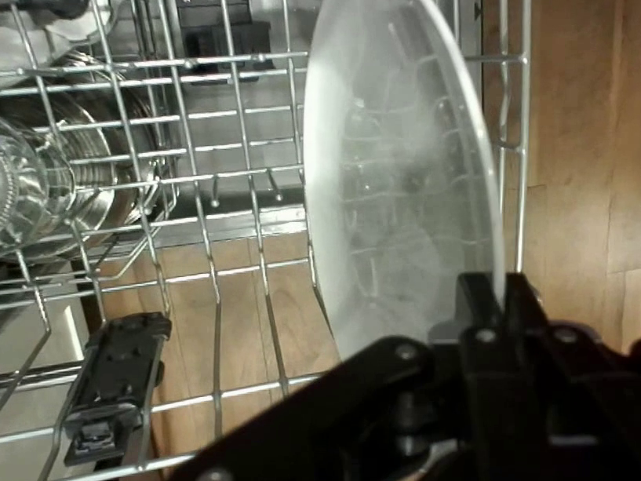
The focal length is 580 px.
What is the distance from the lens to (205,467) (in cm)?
9.0

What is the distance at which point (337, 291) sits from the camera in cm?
29.6

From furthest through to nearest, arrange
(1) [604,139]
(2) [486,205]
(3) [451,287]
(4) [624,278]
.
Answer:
(4) [624,278], (1) [604,139], (3) [451,287], (2) [486,205]

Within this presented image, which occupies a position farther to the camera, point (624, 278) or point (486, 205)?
point (624, 278)

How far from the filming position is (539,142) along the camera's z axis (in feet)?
3.676

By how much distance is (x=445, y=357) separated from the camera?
123 mm

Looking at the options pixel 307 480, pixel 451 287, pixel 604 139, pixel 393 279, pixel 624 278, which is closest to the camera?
pixel 307 480

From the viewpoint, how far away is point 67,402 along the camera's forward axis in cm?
36.8

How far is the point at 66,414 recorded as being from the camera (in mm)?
358

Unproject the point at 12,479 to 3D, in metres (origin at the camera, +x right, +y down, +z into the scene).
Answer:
(-0.327, 0.257, 0.656)

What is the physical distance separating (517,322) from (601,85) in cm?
113.0

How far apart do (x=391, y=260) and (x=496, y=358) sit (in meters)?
0.150

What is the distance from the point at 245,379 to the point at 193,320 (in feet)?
0.570

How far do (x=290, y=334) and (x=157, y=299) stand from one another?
0.271 meters

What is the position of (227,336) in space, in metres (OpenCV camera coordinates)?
(-0.184, 0.194, 1.191)

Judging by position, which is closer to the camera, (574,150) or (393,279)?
(393,279)

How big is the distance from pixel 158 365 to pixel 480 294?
0.308 m

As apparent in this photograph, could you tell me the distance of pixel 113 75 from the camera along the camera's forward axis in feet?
1.393

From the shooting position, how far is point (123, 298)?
1.097m

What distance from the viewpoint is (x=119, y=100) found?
1.422 feet

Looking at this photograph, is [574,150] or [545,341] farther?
[574,150]

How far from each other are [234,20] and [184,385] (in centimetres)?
73.6

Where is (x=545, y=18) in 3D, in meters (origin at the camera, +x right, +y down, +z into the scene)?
(0.420, -0.416, 1.046)
